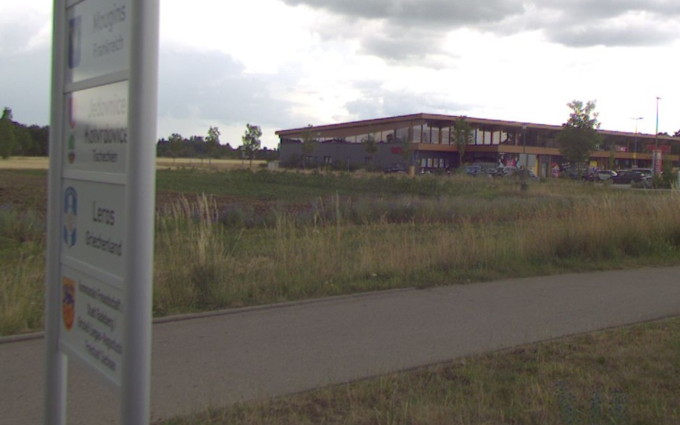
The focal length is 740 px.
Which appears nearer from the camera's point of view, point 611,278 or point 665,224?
point 611,278

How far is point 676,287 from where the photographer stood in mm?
8748

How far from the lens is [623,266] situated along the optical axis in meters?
10.8

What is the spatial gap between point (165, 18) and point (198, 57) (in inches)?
6.1

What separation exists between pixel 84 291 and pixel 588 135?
186 ft

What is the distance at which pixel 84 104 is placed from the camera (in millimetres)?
3014

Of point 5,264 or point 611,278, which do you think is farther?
point 5,264

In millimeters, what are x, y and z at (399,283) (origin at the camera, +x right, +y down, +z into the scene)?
(693, 795, 8717)

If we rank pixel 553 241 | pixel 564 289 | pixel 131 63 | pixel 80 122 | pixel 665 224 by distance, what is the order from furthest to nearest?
pixel 665 224 > pixel 553 241 > pixel 564 289 > pixel 80 122 > pixel 131 63

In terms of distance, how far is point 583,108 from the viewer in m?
60.9

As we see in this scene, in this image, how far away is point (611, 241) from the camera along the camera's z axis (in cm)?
1167

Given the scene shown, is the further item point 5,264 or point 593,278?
point 5,264

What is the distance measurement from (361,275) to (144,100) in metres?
6.94

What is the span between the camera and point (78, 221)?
17918 mm

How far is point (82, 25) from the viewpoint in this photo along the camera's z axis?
3.02 metres

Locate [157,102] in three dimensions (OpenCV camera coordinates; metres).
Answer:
(-0.58, -0.33, 2.32)

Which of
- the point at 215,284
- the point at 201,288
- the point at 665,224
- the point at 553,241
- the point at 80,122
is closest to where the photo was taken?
the point at 80,122

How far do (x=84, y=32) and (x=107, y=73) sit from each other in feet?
2.81

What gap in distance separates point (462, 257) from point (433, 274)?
0.93 meters

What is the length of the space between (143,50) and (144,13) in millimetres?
119

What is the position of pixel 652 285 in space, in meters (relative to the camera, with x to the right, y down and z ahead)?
(3.74, 0.84, 8.79)

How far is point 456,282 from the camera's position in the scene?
8.98 m

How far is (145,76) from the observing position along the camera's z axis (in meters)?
2.24
